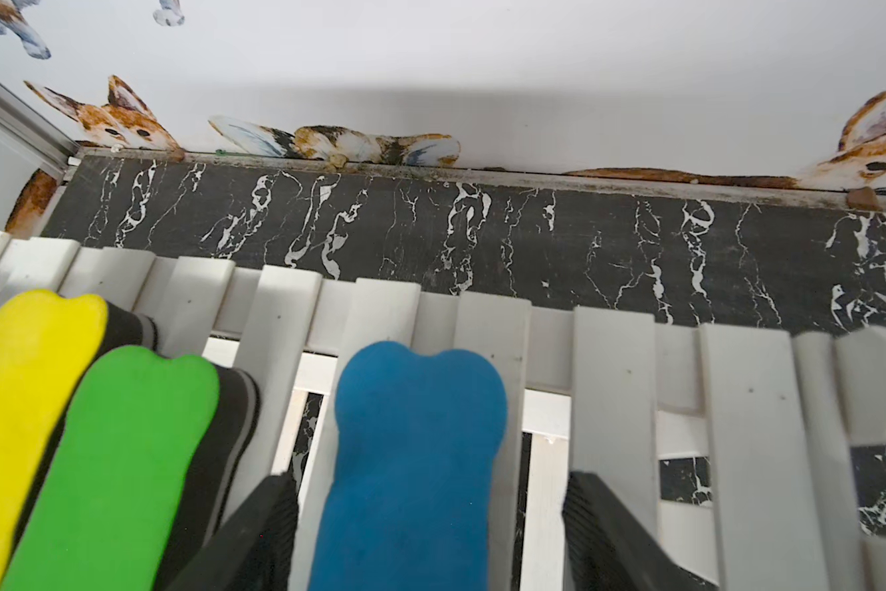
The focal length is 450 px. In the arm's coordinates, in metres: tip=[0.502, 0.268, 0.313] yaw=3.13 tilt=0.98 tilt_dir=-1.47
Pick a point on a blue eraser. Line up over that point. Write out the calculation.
Blue eraser: at (414, 458)
Where the gripper would land: (455, 500)
Offset right in the picture ≈ -0.008 m
Offset up in the picture ≈ 0.008 m
Picture right, in the arm's axes = (cos(yaw), sin(yaw)) = (cos(3.13), sin(3.13)) = (-1.000, 0.012)
Picture up, in the arm's axes = (-sin(yaw), cos(yaw)) = (-0.012, -1.000)
Move = offset right × picture right + offset up × picture up = -0.008 × (-1.000, 0.012) + 0.008 × (-0.012, -1.000) = (0.008, -0.008) m
Goal = tip + move = (0.502, 0.268) + (0.008, -0.008) = (0.510, 0.260) m
Length of the move = √(0.008² + (-0.008)²) = 0.011 m
Lined up to begin with (within 0.02 m)? 0.011 < 0.02, so yes
